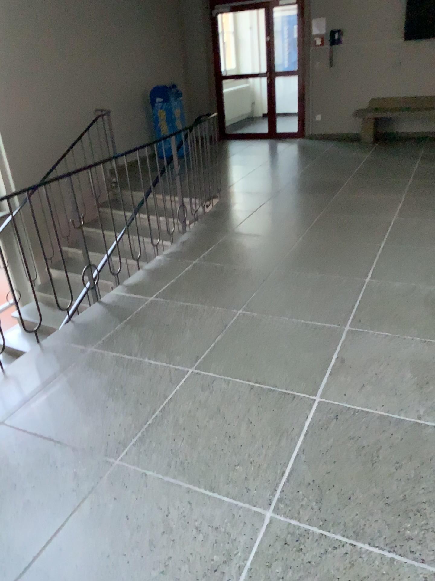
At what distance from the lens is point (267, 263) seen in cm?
373

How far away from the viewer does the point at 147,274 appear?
147 inches

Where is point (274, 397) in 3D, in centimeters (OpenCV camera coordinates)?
(28, 54, 231)

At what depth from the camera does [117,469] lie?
198 cm

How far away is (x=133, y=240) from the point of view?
4.51m

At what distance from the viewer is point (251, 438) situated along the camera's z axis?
6.82ft

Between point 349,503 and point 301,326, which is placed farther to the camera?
point 301,326

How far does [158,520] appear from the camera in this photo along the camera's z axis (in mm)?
1752

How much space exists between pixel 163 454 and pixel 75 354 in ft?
3.33

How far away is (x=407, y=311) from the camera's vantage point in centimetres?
291

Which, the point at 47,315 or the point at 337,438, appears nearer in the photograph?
the point at 337,438

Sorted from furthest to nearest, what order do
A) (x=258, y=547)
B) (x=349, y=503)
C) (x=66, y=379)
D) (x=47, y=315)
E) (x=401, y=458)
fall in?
(x=47, y=315) > (x=66, y=379) > (x=401, y=458) > (x=349, y=503) > (x=258, y=547)

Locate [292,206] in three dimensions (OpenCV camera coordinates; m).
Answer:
(0.77, -0.78, 4.86)

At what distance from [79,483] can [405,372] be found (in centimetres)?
160

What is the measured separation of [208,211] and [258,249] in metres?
1.11

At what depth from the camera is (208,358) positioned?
265 centimetres

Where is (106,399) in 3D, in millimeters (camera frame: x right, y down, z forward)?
(-552, 577, 2406)

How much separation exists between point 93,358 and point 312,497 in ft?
4.86

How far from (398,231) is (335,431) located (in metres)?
2.52

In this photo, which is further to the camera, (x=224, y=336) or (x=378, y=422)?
(x=224, y=336)

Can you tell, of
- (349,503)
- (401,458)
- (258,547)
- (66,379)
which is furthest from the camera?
(66,379)

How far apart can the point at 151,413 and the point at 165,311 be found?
999mm

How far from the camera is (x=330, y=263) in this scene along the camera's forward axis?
363 centimetres
